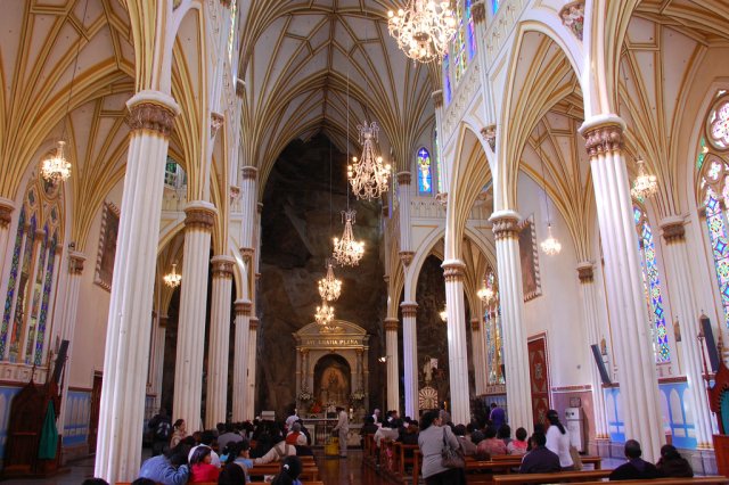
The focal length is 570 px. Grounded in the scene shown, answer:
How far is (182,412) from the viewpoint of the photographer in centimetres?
1141

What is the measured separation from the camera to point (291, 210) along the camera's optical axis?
34.1 meters

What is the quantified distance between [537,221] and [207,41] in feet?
41.5

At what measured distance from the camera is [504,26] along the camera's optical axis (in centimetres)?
1343

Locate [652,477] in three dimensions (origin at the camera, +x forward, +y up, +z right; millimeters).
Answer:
(5629, -2331, 2850)

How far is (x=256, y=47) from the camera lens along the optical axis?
2309 centimetres

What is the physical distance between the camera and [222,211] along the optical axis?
1591 centimetres

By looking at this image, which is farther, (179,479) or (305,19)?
(305,19)

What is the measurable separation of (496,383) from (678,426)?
10772mm

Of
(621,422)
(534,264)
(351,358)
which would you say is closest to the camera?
(621,422)

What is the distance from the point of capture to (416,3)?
895 cm

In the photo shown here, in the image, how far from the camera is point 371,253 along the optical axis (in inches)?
1339

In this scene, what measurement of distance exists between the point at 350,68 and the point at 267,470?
21.8 meters

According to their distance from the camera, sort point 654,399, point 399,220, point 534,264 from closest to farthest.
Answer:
point 654,399 → point 534,264 → point 399,220

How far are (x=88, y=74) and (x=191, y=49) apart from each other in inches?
153

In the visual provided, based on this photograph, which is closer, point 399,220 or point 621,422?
point 621,422

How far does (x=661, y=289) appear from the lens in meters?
14.8

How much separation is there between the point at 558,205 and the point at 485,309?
8629 mm

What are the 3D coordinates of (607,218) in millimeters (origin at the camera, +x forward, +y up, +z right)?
(8797, 379, 3767)

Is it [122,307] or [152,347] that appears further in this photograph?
[152,347]

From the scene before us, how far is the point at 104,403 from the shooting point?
25.1ft

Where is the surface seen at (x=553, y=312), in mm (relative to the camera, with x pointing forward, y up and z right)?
(18625, -2297, 6182)

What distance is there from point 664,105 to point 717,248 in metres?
3.85
